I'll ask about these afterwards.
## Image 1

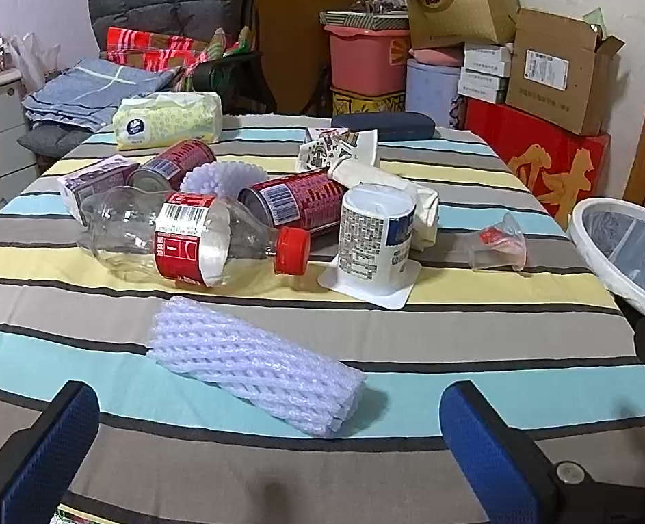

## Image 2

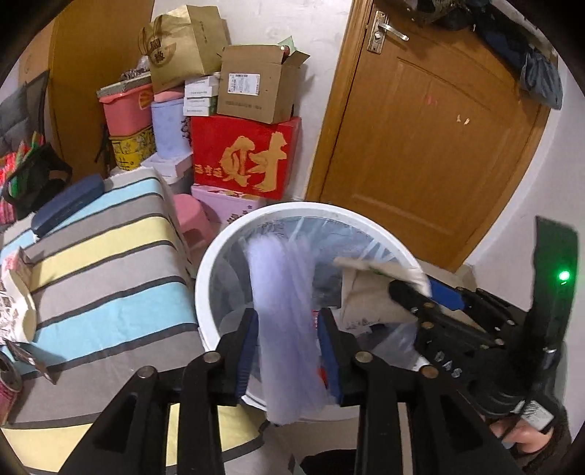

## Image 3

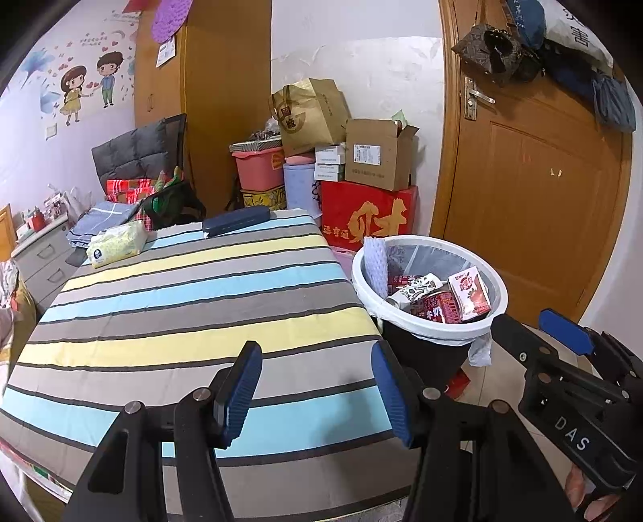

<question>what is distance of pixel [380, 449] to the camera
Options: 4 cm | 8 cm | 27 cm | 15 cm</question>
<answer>15 cm</answer>
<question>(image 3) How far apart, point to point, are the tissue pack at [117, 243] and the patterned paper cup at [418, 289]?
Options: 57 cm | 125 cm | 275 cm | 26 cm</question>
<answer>57 cm</answer>
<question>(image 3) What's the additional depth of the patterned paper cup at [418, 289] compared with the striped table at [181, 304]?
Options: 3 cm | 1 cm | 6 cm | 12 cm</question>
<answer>6 cm</answer>
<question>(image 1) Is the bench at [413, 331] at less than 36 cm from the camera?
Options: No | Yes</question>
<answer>Yes</answer>
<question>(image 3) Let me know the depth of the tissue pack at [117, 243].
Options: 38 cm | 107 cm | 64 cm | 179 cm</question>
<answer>38 cm</answer>
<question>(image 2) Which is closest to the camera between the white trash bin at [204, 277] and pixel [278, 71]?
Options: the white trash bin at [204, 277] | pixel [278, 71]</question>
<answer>the white trash bin at [204, 277]</answer>
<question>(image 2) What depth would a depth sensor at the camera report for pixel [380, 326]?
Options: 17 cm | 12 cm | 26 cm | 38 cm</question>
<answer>26 cm</answer>
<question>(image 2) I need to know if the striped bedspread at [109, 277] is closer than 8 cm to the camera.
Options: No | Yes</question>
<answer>No</answer>
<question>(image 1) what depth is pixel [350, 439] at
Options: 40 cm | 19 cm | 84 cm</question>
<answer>19 cm</answer>
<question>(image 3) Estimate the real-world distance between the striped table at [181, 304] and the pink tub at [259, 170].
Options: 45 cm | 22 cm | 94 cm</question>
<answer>94 cm</answer>
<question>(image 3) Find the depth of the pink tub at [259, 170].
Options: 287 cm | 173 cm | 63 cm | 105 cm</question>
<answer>105 cm</answer>
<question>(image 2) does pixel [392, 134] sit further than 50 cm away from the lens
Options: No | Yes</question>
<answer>Yes</answer>
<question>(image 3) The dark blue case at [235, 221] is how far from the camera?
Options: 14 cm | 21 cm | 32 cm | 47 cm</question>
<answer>47 cm</answer>
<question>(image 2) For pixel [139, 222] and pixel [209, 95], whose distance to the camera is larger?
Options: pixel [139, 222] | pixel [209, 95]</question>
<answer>pixel [209, 95]</answer>
